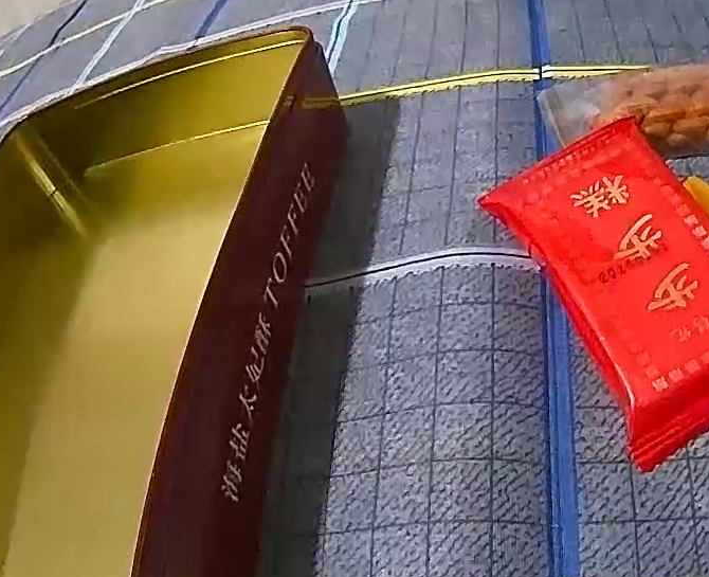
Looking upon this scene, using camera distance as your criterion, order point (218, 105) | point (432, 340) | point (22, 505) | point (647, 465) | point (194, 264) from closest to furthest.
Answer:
1. point (647, 465)
2. point (432, 340)
3. point (22, 505)
4. point (194, 264)
5. point (218, 105)

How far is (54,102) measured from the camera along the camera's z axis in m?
0.298

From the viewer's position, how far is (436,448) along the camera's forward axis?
0.177 metres

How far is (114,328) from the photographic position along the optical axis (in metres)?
0.256

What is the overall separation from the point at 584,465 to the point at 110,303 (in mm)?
202

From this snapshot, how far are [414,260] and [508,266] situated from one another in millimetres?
33

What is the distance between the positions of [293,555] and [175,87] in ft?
0.705

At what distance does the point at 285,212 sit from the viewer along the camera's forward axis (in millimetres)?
217

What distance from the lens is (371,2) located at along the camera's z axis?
363mm

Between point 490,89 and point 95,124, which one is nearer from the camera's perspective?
point 490,89

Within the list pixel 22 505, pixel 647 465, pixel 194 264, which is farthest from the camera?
pixel 194 264

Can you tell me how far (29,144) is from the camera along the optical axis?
0.312 metres

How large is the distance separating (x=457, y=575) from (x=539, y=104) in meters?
0.189

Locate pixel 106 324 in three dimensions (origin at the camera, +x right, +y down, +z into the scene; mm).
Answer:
(-104, 9, 260)

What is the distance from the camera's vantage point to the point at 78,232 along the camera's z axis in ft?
1.017

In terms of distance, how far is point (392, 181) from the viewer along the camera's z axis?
25.4cm

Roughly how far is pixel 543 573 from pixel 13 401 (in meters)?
0.229

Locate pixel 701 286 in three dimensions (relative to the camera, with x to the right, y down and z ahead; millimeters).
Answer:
(96, -4, 166)

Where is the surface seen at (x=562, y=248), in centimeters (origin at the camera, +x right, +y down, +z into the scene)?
(6.2, -1.3, 19.0)

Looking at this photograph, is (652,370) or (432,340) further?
(432,340)

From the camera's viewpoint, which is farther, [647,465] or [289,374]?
[289,374]

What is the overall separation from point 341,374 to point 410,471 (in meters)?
0.043

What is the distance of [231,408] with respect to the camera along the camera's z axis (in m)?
0.176
